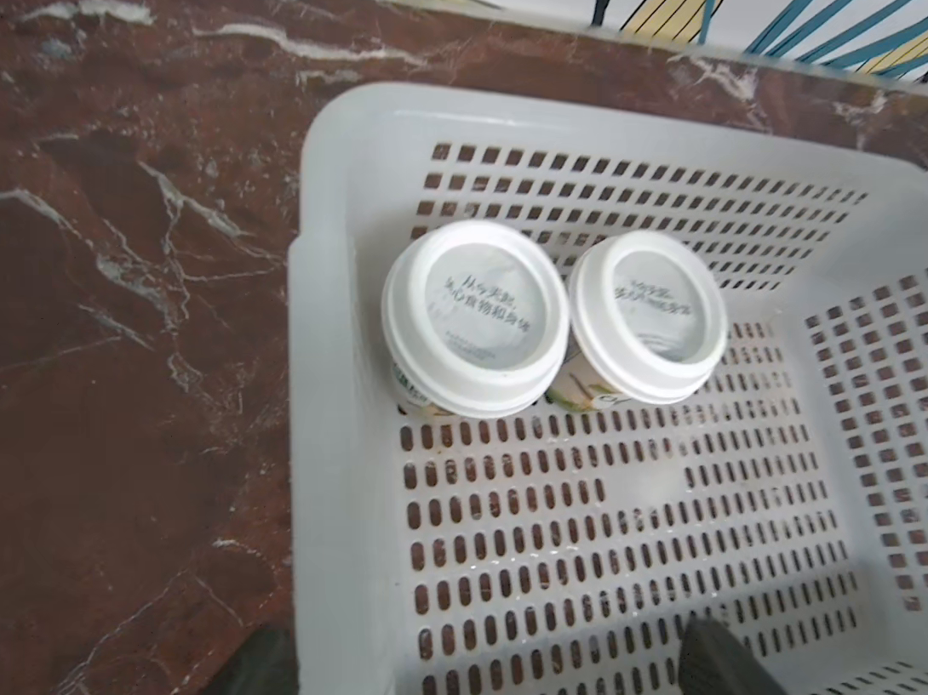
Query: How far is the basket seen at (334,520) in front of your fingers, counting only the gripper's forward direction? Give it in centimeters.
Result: 4.7 cm
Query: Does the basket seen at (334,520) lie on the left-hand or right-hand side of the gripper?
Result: left
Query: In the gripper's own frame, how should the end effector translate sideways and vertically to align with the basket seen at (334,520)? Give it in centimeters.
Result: 3.9 cm to the left / 2.1 cm down
